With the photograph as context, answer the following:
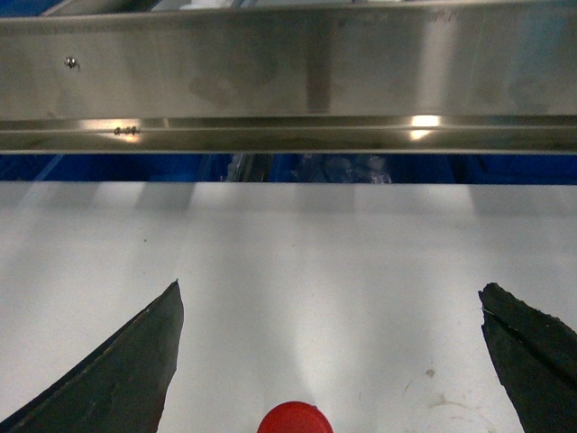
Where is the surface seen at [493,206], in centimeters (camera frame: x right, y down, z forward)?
(17.8, -1.6, 32.6)

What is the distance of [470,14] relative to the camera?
187 millimetres

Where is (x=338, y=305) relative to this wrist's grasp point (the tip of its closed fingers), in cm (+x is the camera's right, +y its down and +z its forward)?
(2.4, 4.0, 18.0)

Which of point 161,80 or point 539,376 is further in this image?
point 161,80

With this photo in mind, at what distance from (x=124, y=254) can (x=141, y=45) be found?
18.2 cm

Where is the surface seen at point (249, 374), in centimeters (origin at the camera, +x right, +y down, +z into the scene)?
(-3.3, 10.6, 25.4)

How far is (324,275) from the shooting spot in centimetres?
29.5

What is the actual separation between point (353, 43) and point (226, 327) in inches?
8.30

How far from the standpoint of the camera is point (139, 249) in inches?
12.69

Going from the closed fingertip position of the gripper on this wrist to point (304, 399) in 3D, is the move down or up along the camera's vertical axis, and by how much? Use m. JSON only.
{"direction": "down", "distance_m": 0.095}

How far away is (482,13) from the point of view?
0.186 meters

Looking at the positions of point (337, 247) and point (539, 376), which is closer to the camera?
point (539, 376)

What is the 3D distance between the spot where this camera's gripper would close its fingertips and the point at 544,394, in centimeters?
5.2

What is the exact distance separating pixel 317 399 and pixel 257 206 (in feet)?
0.573

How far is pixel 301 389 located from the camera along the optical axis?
24.6cm

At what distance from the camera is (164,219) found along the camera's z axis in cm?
34.0

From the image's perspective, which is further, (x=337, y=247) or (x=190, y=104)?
(x=337, y=247)

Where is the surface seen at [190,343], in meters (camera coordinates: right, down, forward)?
(-0.079, 0.089, 0.269)

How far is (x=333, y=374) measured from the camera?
251mm

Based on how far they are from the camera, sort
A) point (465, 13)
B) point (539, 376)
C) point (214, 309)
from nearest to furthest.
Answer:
point (539, 376) < point (465, 13) < point (214, 309)

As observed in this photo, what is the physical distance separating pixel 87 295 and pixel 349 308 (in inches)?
8.45

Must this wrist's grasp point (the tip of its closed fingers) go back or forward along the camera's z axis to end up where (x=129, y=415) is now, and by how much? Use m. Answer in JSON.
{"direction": "back", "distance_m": 0.025}

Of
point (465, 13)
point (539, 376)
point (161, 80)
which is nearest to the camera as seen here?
point (539, 376)

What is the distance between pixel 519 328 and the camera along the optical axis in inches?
3.31

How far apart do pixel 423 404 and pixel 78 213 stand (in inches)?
13.40

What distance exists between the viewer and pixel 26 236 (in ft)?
1.109

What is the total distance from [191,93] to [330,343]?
0.643 ft
